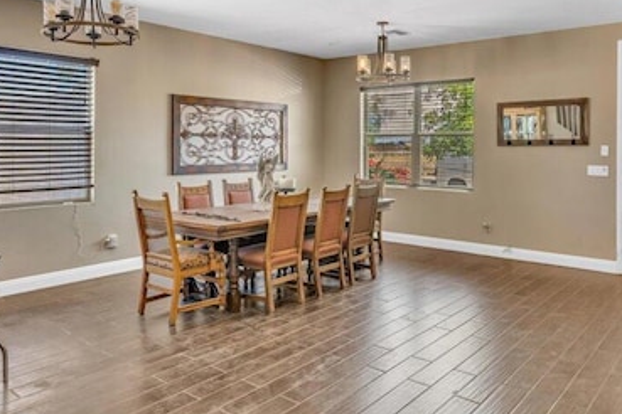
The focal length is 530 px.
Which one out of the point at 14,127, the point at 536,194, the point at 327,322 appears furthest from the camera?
the point at 536,194

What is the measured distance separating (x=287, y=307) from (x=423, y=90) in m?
3.68

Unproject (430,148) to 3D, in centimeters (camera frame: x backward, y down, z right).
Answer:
(-676, -76, 155)

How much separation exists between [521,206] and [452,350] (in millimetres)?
3050

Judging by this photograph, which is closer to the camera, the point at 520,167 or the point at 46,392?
the point at 46,392

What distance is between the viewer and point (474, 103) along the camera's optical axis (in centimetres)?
626

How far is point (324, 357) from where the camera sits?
3.37m

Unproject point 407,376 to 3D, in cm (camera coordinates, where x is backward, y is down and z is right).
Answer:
(-309, 94, 55)

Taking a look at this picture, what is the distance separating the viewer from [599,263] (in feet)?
17.8

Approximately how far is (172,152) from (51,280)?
1.74m

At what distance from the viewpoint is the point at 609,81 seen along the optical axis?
5.19 meters

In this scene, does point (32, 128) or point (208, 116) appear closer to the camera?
point (32, 128)

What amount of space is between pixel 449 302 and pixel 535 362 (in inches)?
49.2

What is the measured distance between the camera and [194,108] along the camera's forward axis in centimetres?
606

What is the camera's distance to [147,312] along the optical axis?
14.2ft

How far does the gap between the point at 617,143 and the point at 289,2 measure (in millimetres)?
3561

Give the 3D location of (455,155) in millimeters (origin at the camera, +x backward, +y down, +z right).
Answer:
(-6522, -649, 1816)

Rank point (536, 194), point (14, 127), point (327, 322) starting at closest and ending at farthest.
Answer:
1. point (327, 322)
2. point (14, 127)
3. point (536, 194)

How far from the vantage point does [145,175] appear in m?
5.75

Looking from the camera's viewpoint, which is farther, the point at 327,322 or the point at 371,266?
the point at 371,266

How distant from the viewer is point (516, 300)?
447cm

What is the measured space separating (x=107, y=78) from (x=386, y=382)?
403 cm

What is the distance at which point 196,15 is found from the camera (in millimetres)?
5216
